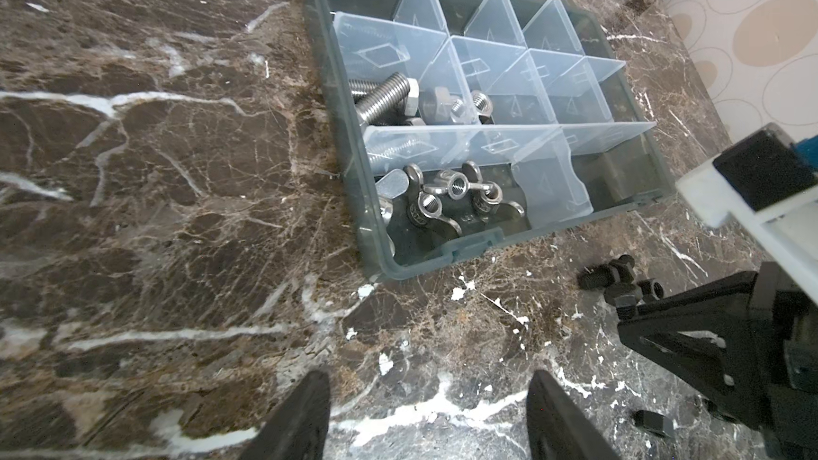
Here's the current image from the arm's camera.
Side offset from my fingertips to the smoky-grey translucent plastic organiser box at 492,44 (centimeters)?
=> Right by 4.6 cm.
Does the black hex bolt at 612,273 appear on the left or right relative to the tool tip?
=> Right.
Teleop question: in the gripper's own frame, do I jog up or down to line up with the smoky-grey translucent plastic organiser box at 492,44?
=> Up.
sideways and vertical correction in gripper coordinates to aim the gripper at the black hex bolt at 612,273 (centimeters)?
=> Right by 15.5 cm / down by 7.8 cm.
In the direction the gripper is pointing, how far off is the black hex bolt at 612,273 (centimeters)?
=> 15.1 cm.
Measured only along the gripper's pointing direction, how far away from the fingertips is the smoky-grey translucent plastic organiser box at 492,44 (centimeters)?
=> 18.5 cm.
